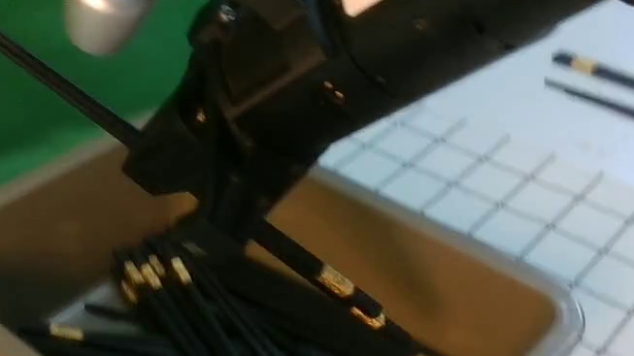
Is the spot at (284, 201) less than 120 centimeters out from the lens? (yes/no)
Yes.
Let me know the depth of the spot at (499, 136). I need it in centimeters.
Roughly 75.2 centimeters.
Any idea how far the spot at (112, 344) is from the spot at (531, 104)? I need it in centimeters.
That's roughly 45.9 centimeters.
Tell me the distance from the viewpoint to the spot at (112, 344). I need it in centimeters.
It's about 50.0 centimeters away.
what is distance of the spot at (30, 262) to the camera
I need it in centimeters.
I'd say 51.1 centimeters.
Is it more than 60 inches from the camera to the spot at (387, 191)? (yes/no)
No.
